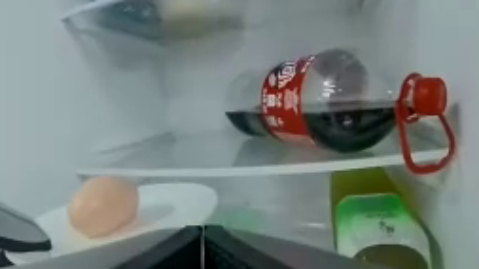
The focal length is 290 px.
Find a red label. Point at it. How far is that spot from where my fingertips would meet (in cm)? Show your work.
Where the fingertips would meet: at (185, 229), depth ≈ 10.7 cm
Red label: at (284, 82), depth ≈ 29.7 cm
Forward = object depth - fingertip depth = 29.7 - 10.7 = 19.0 cm
Right of the fingertips ≈ 9.4 cm
Down from the fingertips ≈ -6.6 cm
Distance = √(forward² + right² + down²) = √(19.0² + 9.4² + (-6.6)²) = 22.2 cm
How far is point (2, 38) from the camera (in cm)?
26.4
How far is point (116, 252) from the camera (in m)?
0.08
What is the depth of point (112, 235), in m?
0.17
